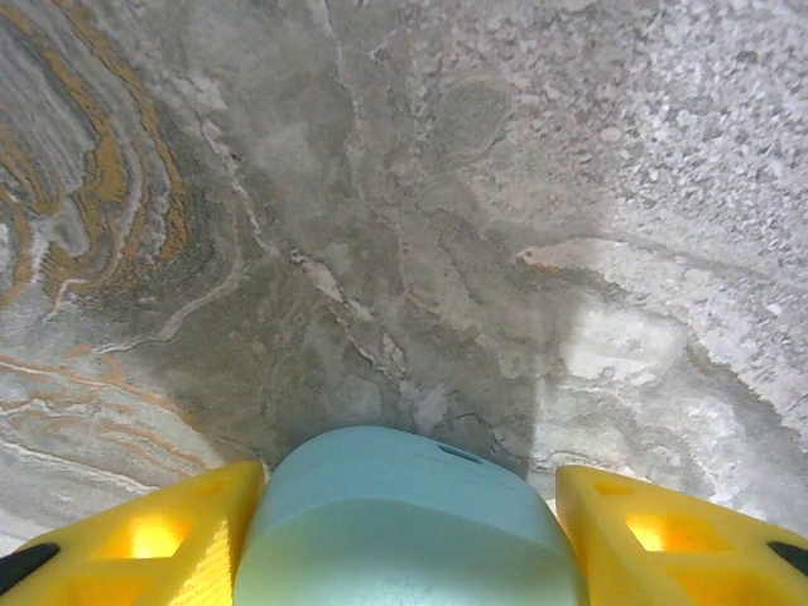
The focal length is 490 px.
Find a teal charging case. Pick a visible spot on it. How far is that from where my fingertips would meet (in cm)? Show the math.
Where the fingertips would meet: pixel (411, 490), depth ≈ 9.3 cm
Teal charging case: pixel (376, 516), depth ≈ 7.2 cm
Ahead = object depth - fingertip depth = 7.2 - 9.3 = -2.1 cm
Right of the fingertips ≈ -0.5 cm
Down from the fingertips ≈ -0.4 cm
Straight-line distance = sqrt(ahead^2 + right^2 + down^2) = sqrt((-2.1)^2 + (-0.5)^2 + (-0.4)^2) = 2.2 cm
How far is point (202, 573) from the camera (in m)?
0.066
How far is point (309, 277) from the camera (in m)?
0.083
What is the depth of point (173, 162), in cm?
7.6
